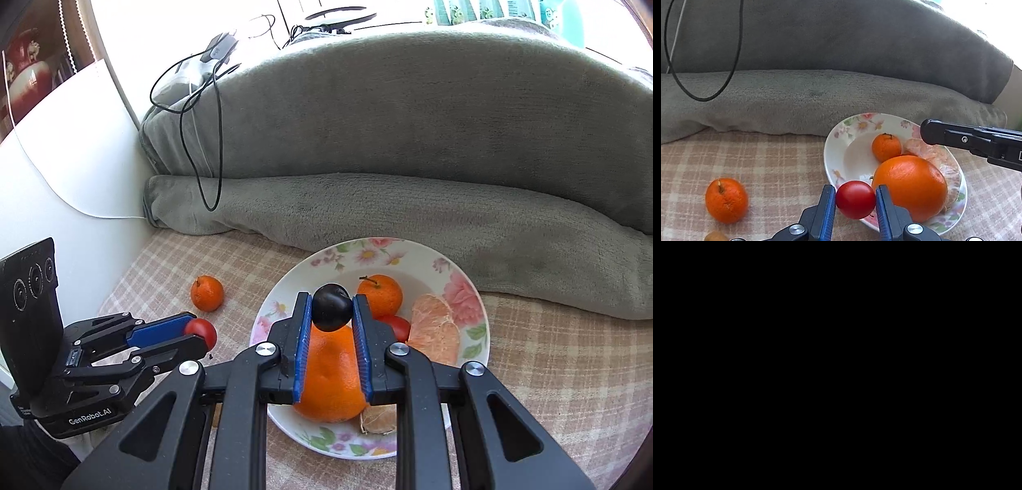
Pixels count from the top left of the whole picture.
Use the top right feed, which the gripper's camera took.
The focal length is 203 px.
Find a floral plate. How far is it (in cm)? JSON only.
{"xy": [842, 150], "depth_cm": 22.7}
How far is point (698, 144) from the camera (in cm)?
19.1
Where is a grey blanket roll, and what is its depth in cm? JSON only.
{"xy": [793, 97], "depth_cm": 21.6}
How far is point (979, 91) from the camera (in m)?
0.368
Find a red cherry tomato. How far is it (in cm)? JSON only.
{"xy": [855, 199], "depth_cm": 11.5}
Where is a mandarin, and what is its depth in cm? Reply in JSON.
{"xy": [727, 200], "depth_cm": 13.7}
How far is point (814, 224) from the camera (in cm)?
8.3
